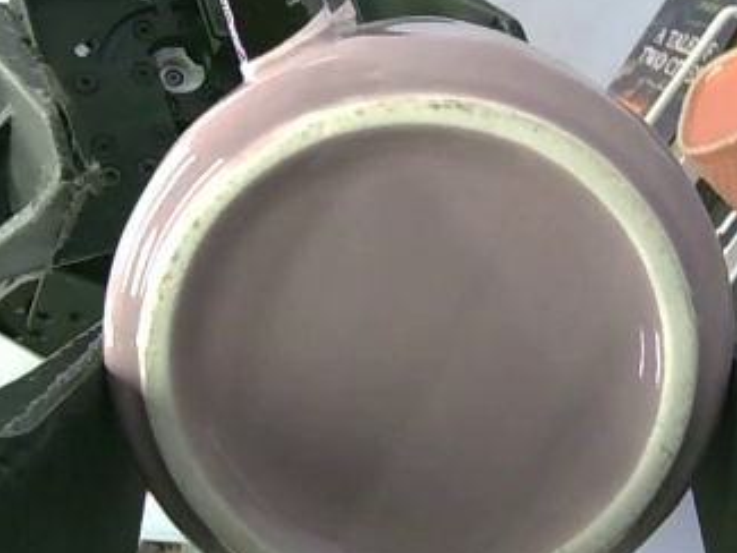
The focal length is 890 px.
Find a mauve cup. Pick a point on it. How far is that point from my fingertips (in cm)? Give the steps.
Where the fingertips would meet: at (427, 327), depth ≈ 14.9 cm
Mauve cup: at (420, 327), depth ≈ 11.2 cm
Forward = object depth − fingertip depth = 11.2 − 14.9 = -3.7 cm
Right of the fingertips ≈ 0.0 cm
Down from the fingertips ≈ -0.5 cm
Straight-line distance = √(forward² + right² + down²) = √((-3.7)² + 0.0² + (-0.5)²) = 3.7 cm
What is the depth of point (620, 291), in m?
0.11
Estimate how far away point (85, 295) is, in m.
0.33
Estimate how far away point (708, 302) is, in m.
0.11
